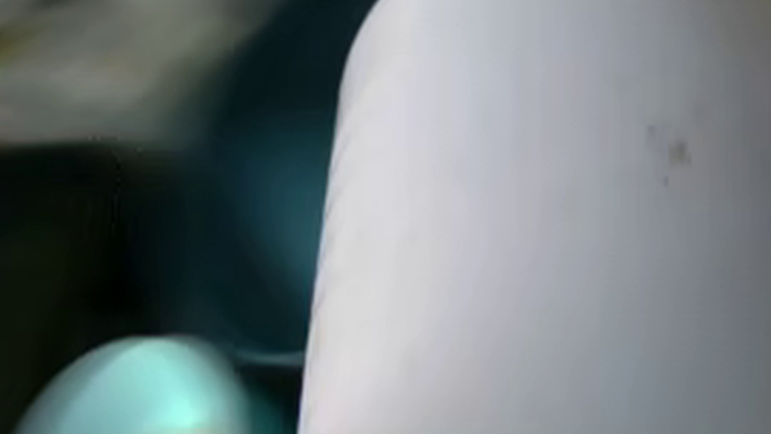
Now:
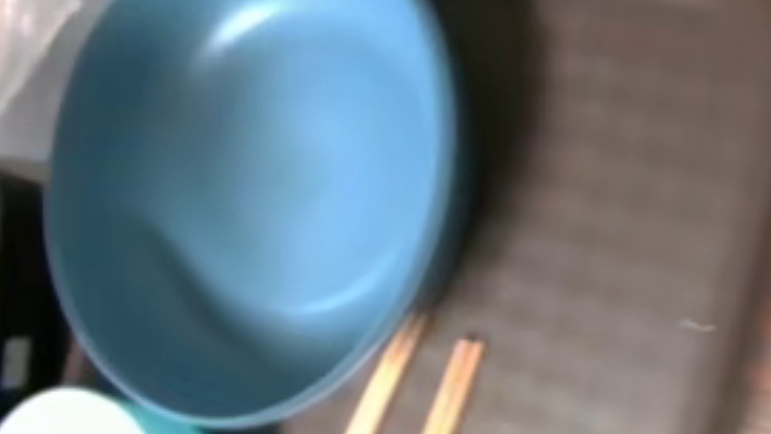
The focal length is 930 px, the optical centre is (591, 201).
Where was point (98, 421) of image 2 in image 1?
[164, 377]
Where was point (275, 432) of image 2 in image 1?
hidden
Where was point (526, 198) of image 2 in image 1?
hidden
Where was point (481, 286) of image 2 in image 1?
hidden
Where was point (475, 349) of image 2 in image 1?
hidden
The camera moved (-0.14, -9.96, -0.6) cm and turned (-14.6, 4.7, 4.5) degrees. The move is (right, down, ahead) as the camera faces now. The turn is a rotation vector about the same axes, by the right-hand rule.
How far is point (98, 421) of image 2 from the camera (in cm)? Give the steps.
Same point in image 1: (164, 377)
Lens distortion: small
Without the rotation = (164, 377) rotated by (14.6, -4.7, -4.5) degrees = (84, 177)
Shift in y = 177 - 421 = -244 px
Pixels from centre = 177 - 201 = -24 px
Depth = (focal length × move down - pixels from centre × move ahead) / shift = (930 × (-9.96) - (-24) × (-0.6)) / (-244) = (-9262.8 - 14.4) / (-244) = -9277.2 / (-244) = 38.0 cm
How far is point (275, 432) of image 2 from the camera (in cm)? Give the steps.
Same point in image 1: hidden, so can't triangulate
Depth ≈ 38.9 cm
